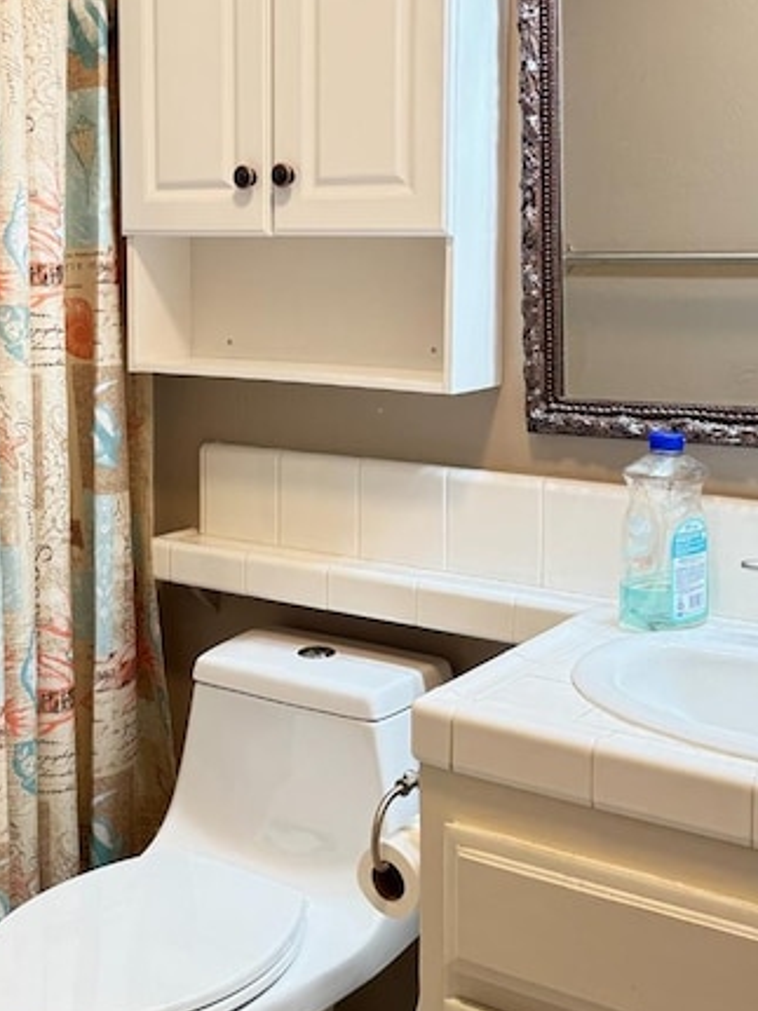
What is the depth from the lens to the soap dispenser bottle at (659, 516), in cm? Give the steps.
Opposite edges: (664, 427), (664, 630)
Real size across the view: about 25.0 cm
Size in pixels = 630 - 427 = 203 px
Focal length: about 1400 px
Distance = focal length * real size / size in pixels = 1400 * 25.0 / 203 = 172.4 cm
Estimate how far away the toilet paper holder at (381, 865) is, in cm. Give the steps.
Opposite edges: (407, 772), (389, 902)
Real size across the view: about 14.6 cm
Size in pixels = sqrt((407 - 389)^2 + (902 - 772)^2) = 131 px
Distance = focal length * real size / size in pixels = 1400 * 14.6 / 131 = 156.0 cm
